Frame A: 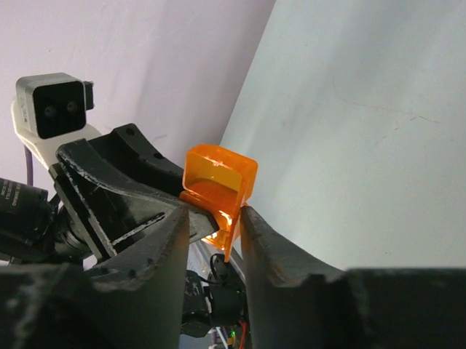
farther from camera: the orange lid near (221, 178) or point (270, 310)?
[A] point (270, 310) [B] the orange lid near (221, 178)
[B]

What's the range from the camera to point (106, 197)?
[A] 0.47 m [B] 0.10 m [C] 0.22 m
[C]

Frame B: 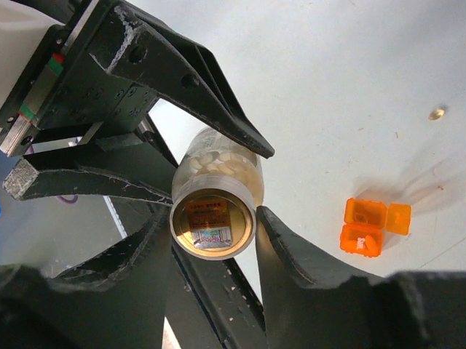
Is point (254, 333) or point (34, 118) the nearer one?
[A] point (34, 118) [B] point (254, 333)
[B]

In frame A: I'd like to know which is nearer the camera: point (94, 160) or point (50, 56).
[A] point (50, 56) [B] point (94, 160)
[B]

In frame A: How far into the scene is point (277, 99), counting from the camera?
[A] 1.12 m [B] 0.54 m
[B]

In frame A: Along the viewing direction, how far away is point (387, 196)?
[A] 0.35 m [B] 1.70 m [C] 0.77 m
[A]

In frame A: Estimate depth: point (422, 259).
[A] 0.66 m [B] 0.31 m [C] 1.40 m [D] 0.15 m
[B]

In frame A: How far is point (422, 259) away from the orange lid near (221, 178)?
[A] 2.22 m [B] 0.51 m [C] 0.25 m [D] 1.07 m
[C]

